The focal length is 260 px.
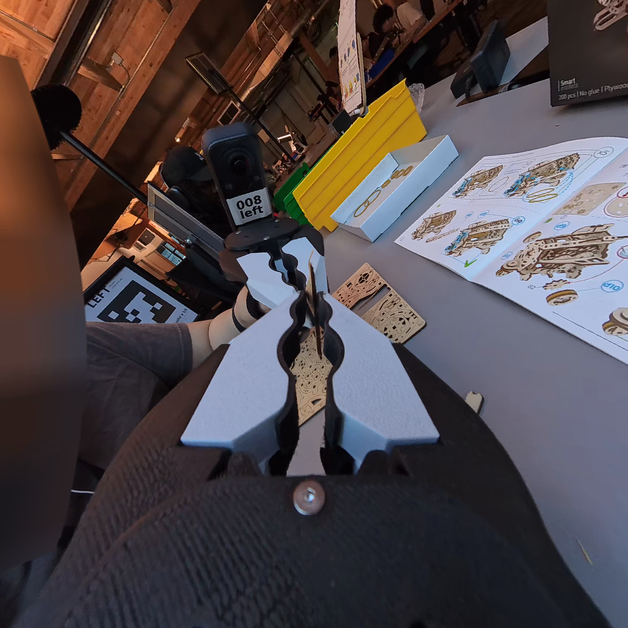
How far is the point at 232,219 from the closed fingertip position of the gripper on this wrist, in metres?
0.154

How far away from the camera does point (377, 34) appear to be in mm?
3269

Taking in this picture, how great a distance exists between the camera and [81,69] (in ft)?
10.128

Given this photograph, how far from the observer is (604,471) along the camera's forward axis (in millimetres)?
108

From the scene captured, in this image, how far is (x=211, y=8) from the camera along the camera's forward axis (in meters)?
3.708

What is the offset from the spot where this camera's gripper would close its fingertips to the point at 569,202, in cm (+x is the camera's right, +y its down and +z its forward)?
(18.9, -6.9, 4.0)

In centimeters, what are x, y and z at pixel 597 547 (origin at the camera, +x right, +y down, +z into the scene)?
(10.6, 8.7, 9.9)

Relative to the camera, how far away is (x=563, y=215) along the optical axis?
0.189 m

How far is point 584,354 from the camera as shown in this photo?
5.37 inches

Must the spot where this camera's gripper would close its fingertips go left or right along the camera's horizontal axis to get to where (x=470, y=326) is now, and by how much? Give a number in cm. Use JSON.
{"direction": "right", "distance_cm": 11.7}

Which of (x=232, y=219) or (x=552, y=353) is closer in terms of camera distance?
(x=552, y=353)

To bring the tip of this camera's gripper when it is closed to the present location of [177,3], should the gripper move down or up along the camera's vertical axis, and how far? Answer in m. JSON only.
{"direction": "up", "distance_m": 4.127}

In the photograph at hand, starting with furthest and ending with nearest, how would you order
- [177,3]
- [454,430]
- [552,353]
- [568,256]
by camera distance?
[177,3] → [568,256] → [552,353] → [454,430]

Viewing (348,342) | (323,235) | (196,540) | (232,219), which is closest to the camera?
(196,540)

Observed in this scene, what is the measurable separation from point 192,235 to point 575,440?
94.7cm

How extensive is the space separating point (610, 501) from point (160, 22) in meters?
5.842

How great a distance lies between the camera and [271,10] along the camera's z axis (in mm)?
4842

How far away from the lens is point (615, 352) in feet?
0.418

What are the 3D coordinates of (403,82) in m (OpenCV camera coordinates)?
(0.162, -0.417, 0.476)

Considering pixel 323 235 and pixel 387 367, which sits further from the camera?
pixel 323 235

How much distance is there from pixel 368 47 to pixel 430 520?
5.032 m

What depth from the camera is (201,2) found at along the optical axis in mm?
3638

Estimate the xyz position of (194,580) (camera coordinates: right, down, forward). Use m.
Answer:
(-0.018, 0.041, 0.041)

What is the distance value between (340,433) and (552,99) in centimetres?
38.7

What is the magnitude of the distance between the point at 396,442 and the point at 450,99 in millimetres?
739

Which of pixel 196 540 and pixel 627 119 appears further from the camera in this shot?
pixel 627 119

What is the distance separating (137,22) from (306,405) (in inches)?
224.59
